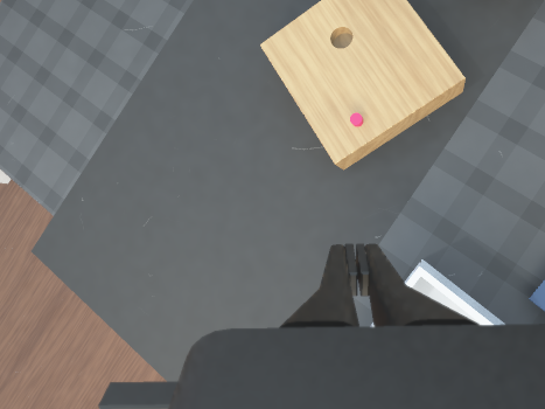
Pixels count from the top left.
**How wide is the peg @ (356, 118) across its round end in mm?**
9

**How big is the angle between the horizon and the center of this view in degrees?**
71

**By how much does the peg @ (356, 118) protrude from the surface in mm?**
8

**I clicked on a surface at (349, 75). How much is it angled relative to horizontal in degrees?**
0

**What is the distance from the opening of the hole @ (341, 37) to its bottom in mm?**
13

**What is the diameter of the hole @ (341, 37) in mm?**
18

